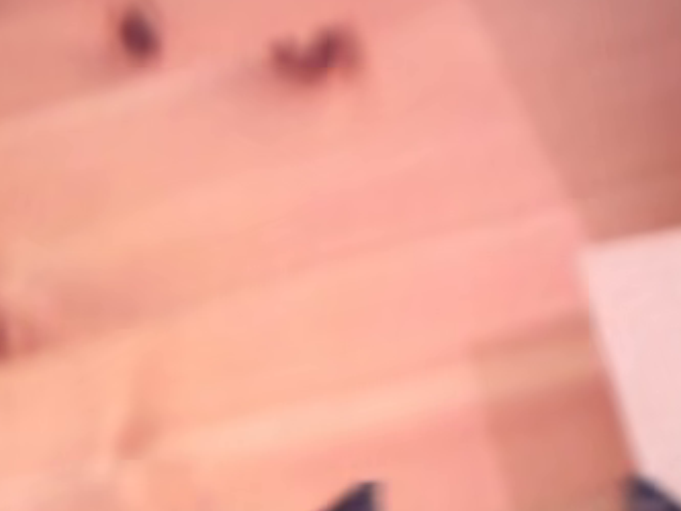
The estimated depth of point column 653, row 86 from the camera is 31.2 centimeters.
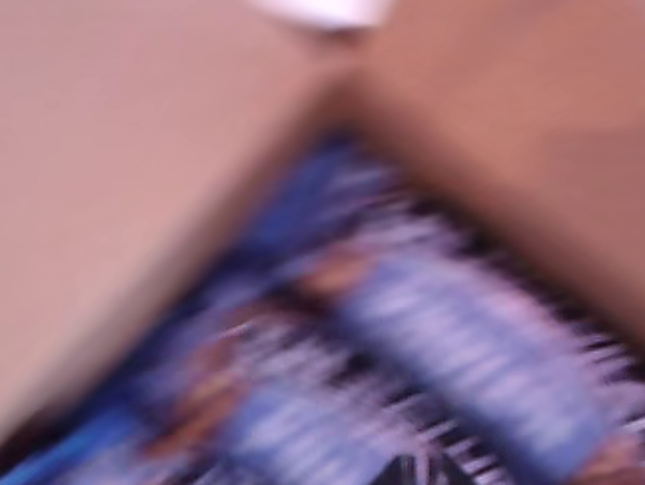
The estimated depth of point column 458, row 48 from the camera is 21.7 centimeters.
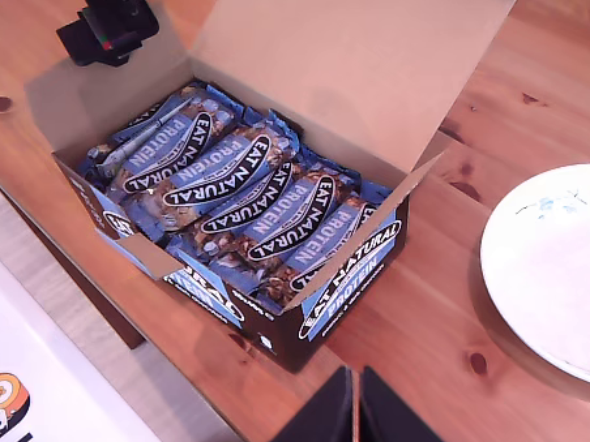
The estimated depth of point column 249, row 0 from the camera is 50.6 centimeters.
